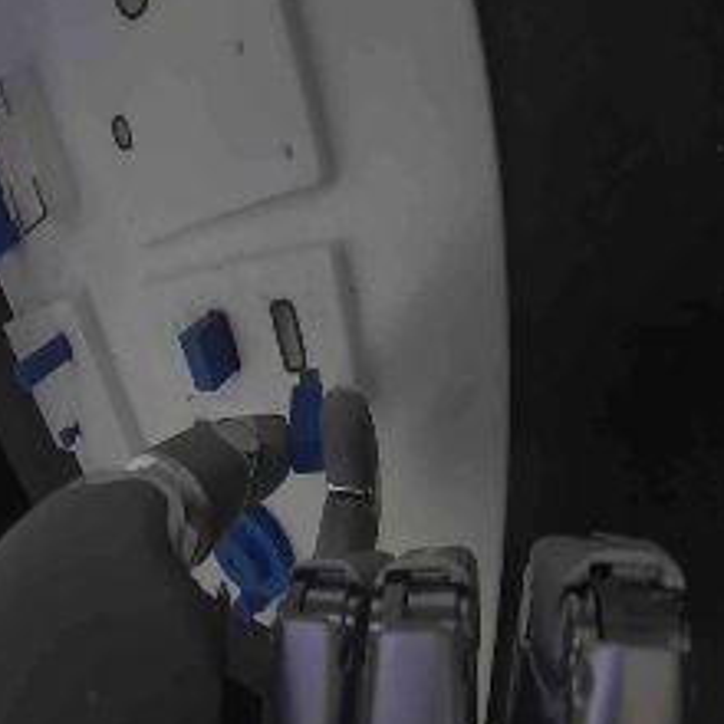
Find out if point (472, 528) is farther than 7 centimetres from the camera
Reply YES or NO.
YES
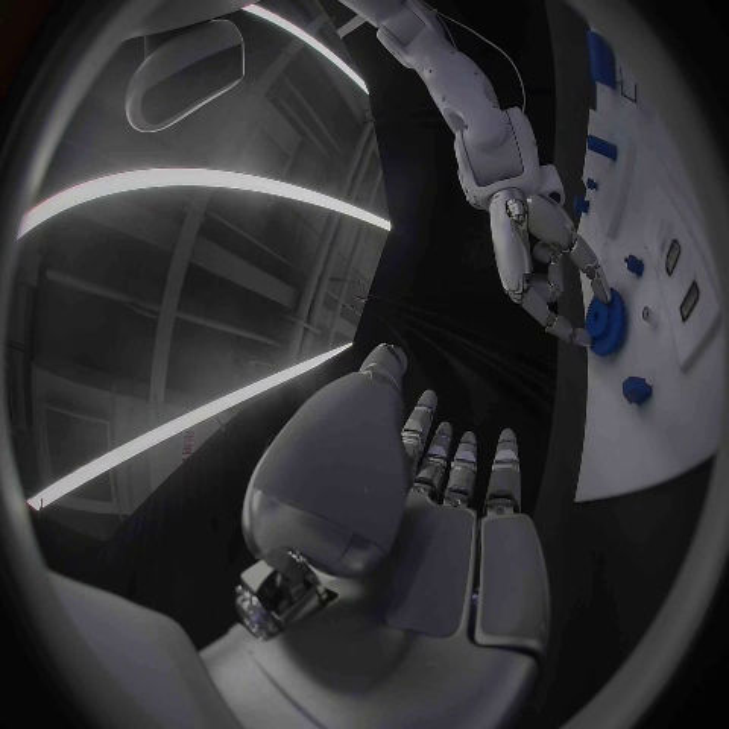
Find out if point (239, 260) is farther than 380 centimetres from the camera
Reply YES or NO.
NO
